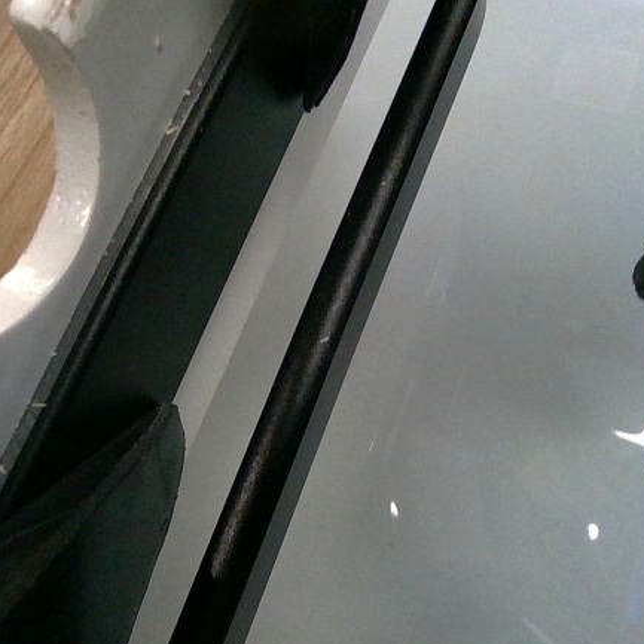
So is the handle at (228, 586) left of the fingers, or right of them? Tell me briefly. Left, I think.
Report the handle at (228, 586)'s offset above or below the gripper's aim line in the gripper frame. Tell me briefly. 0.002 meters down relative to the gripper axis.
